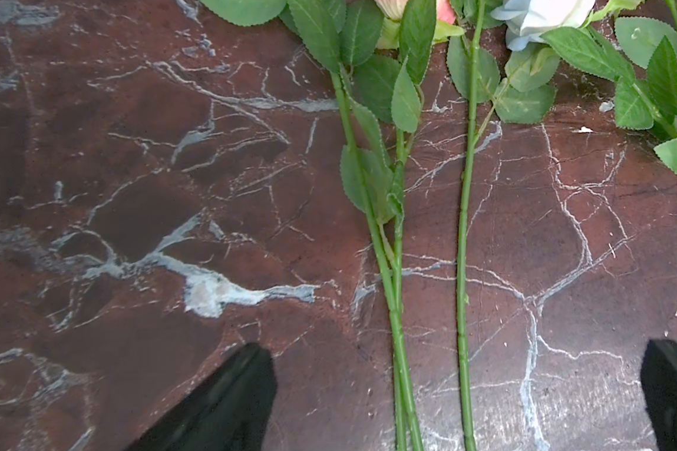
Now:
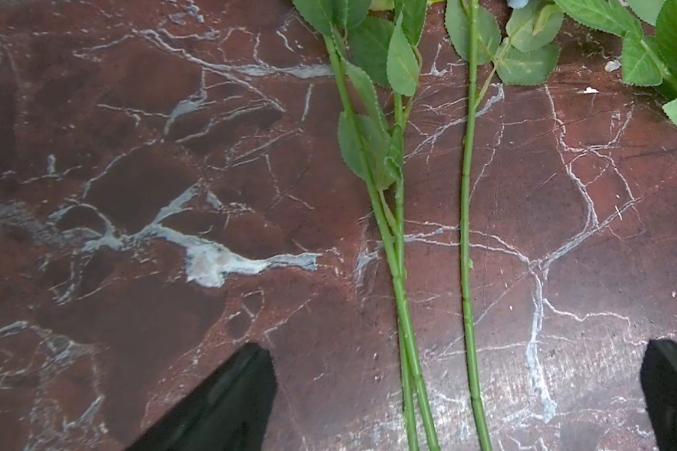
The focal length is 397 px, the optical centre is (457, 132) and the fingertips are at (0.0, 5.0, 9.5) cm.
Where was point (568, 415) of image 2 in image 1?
out of view
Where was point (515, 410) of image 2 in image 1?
[508, 450]
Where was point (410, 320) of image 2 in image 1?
[405, 355]
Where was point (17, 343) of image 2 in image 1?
[10, 371]
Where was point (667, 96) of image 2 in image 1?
[659, 137]
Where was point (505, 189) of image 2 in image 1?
[501, 225]
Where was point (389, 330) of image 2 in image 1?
[384, 365]
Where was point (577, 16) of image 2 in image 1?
[572, 61]
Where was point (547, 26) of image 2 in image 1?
[544, 67]
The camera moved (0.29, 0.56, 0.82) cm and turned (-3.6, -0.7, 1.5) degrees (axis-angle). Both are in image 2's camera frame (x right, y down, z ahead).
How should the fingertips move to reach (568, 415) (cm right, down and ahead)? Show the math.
Same point in image 1: out of view, so can't triangulate
Depth ≈ 23.4 cm
Right of the camera ≈ 6.5 cm
Down from the camera ≈ 15.6 cm
Offset = (right, down, depth) - fingertips = (6.5, 15.6, 23.4) - (0.0, 5.0, 9.5) = (6.5, 10.6, 13.9) cm
Would closing now pinch that exact spot? no
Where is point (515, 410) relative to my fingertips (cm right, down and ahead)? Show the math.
Same point in image 1: (508, 450)
Lens distortion: small
Corrected for the turn = (508, 450) rotated by (3.6, 0.7, -1.5) degrees = (518, 410)
Shift in x = 518 - 515 = 3 px, too small to triangulate
Depth ≈ 22.9 cm
Right of the camera ≈ 3.4 cm
Down from the camera ≈ 15.1 cm
Offset = (right, down, depth) - fingertips = (3.4, 15.1, 22.9) - (0.0, 5.0, 9.5) = (3.4, 10.1, 13.4) cm
Would closing now pinch that exact spot? no
